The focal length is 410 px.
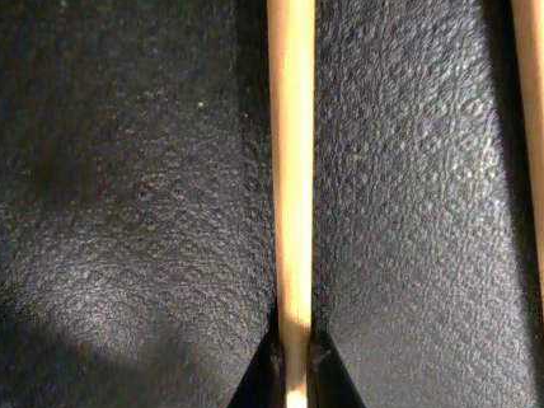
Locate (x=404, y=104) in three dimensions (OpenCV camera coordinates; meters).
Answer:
(0.023, -0.017, 0.069)

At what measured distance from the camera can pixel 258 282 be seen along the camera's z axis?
0.288ft

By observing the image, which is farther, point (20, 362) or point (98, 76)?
point (20, 362)

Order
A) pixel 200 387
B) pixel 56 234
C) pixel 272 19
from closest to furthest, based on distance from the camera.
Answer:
1. pixel 272 19
2. pixel 56 234
3. pixel 200 387

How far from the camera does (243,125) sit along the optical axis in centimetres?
7.2

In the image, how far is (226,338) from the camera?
0.096 metres

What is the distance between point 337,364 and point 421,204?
0.111 feet

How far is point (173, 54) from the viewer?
6.6 cm

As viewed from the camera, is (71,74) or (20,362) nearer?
(71,74)

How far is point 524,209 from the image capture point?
7.8 cm

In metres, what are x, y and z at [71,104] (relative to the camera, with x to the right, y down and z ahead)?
(-0.033, -0.016, 0.071)

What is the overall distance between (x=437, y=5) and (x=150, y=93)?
0.048m

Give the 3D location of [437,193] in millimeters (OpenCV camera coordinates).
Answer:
(32, -2, 77)

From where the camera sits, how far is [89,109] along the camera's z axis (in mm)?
71

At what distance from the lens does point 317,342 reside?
0.083m

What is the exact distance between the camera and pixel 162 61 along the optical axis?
2.64 inches

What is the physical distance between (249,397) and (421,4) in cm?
6.6

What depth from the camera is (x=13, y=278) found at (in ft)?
0.290

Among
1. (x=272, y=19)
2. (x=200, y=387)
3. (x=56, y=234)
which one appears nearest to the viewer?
(x=272, y=19)

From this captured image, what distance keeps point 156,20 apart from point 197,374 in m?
0.079

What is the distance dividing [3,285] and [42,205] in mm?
23

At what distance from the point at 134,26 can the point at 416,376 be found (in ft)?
0.322
